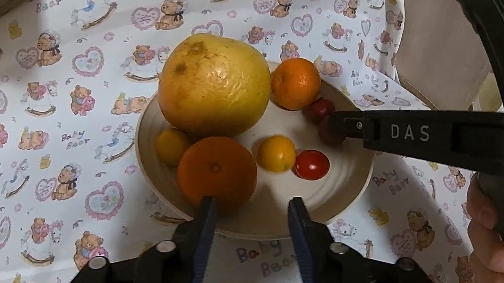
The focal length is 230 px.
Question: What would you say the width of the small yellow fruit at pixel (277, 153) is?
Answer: 0.030 m

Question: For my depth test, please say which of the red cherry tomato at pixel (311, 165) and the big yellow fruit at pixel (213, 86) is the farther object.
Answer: The red cherry tomato

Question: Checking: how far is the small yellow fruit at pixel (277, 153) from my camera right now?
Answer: 0.171 m

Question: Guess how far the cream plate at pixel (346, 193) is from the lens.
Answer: 0.154 m

